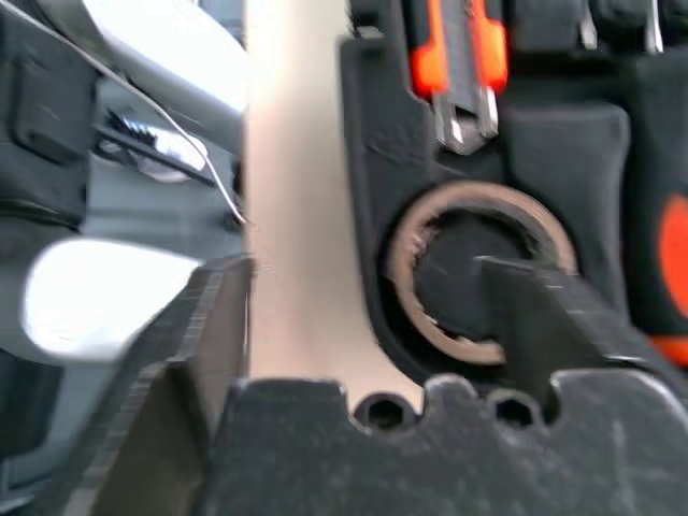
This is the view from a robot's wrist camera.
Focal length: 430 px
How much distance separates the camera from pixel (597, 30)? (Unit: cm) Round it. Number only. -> 13
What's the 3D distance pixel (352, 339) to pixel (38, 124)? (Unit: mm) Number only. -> 274
